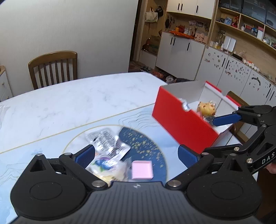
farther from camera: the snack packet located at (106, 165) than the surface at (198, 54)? No
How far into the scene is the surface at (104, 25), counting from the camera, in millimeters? That's 953mm.
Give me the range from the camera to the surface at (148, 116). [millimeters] It's about 418mm away.
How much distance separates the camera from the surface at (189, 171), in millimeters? 70mm.
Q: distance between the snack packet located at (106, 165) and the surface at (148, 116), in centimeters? Approximately 23.8cm.
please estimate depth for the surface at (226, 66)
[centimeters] Its depth is about 145.6cm.
